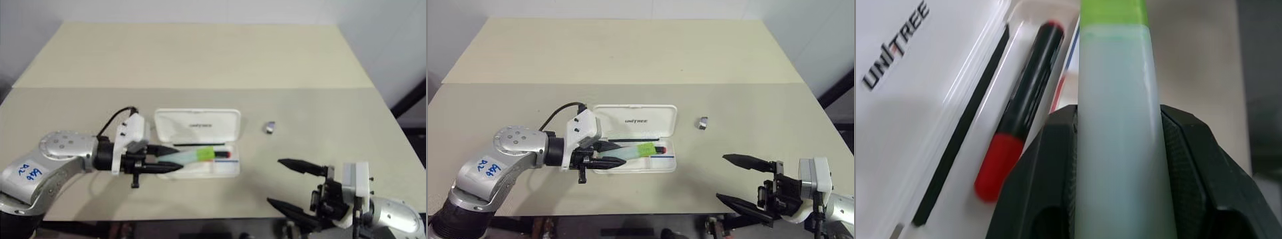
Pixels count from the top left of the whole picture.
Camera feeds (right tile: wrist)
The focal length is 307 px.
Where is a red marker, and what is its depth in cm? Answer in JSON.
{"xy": [1023, 99], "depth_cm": 18.7}
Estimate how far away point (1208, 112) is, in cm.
20.2
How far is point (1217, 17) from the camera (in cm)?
25.2
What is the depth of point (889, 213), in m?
0.129
